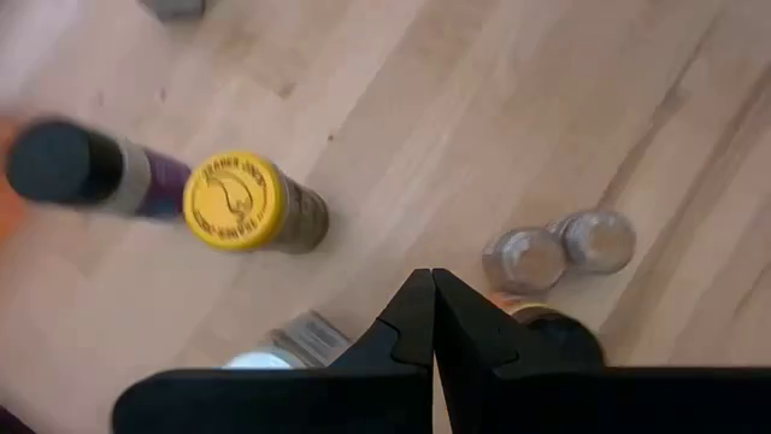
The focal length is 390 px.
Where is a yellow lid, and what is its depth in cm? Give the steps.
Location: (234, 188)
Edge pixels: (184, 201), (284, 201)
Size in the image = 284 - 184 = 100 px
True size: about 4.7 cm
Depth = focal length * true size / size in the image = 390 * 4.7 / 100 = 18.3 cm
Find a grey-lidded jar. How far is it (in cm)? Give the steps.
Location: (595, 233)
Edge pixels: (567, 255), (631, 225)
Size in the image = sqrt((631 - 567)^2 + (255 - 225)^2) = 71 px
True size: about 3.9 cm
Depth = focal length * true size / size in the image = 390 * 3.9 / 71 = 21.4 cm
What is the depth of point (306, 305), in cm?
28.3
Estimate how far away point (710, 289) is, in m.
0.272
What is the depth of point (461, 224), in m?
0.283
